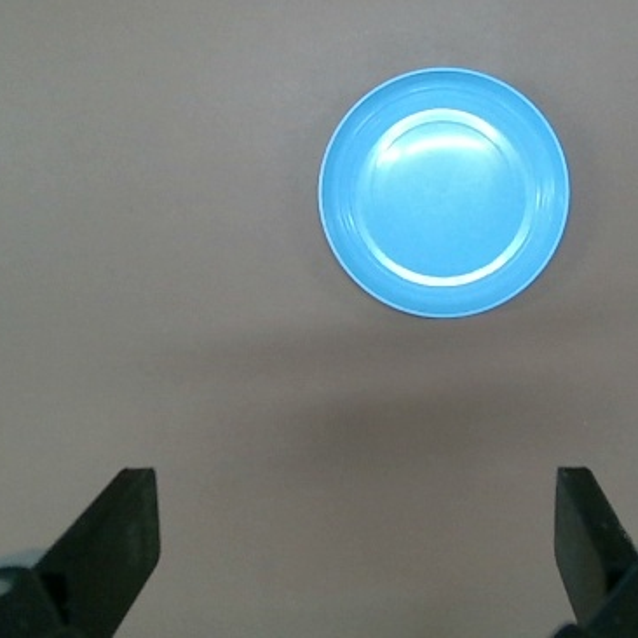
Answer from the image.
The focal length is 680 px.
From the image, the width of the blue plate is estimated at twenty centimetres.
